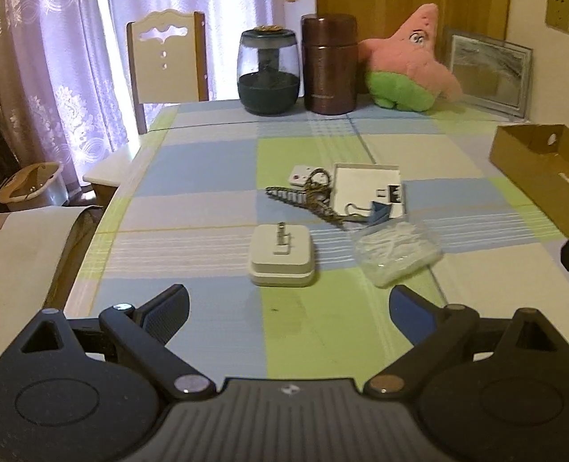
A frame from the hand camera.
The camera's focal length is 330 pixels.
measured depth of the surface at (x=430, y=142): 523 millimetres
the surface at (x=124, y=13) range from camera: 1135 millimetres
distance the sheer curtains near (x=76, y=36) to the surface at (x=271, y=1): 939 millimetres
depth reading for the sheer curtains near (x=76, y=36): 1145 millimetres
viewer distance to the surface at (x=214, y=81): 1361 millimetres
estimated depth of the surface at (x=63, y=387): 52 millimetres
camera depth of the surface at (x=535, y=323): 74 millimetres
